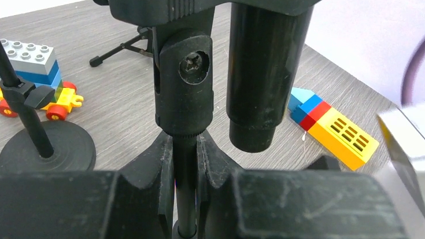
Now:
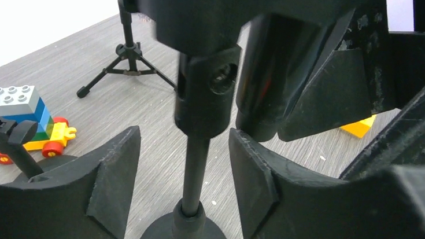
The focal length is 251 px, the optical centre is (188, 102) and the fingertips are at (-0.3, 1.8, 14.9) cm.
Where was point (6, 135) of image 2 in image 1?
[23, 96]
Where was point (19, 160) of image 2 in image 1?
[28, 121]
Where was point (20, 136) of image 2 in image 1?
[36, 101]
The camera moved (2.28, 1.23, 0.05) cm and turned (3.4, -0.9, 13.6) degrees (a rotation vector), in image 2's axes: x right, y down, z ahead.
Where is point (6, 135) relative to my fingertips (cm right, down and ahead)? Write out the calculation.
Same point in image 1: (23, 96)
Lens distortion: small
With the camera's turn undone = (23, 96) rotated by (-3.4, 0.9, -13.6) degrees = (33, 149)
Parallax in x = 33 - 6 = 27 px
Pixels from centre = 33 - 188 = -155 px
Depth = (focal length · move right - pixels from centre · move ahead) / parallax = (251 · 2.28 - (-155) · 0.05) / 27 = (572.28 - (-7.75)) / 27 = 580.03 / 27 = 21.5 cm
Right of the camera ≈ -15.9 cm
Down from the camera ≈ 2.9 cm
Offset = (right, down, depth) - fingertips = (-15.9, 2.9, 21.5) - (-0.3, 1.8, 14.9) = (-15.6, 1.1, 6.6) cm
Would closing now pinch that exact spot? no
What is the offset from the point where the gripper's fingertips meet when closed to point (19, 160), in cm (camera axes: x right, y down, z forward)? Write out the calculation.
Same point in image 1: (28, 121)
Lens distortion: small
With the camera's turn undone = (28, 121) rotated by (-3.4, 0.9, -13.6) degrees = (42, 172)
Parallax in x = 42 - 19 = 23 px
Pixels from centre = 42 - 188 = -146 px
Depth = (focal length · move right - pixels from centre · move ahead) / parallax = (251 · 2.28 - (-146) · 0.05) / 23 = (572.28 - (-7.3)) / 23 = 579.58 / 23 = 25.2 cm
Right of the camera ≈ -17.2 cm
Down from the camera ≈ 5.9 cm
Offset = (right, down, depth) - fingertips = (-17.2, 5.9, 25.2) - (-0.3, 1.8, 14.9) = (-16.9, 4.1, 10.3) cm
Would closing now pinch that exact spot? no
